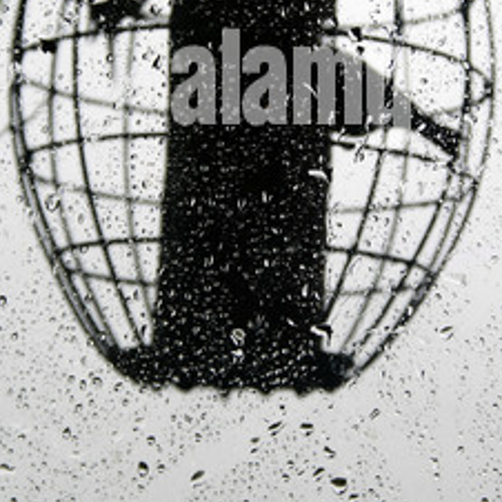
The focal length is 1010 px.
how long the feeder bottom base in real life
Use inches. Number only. 4.4
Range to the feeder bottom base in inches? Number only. 18.7
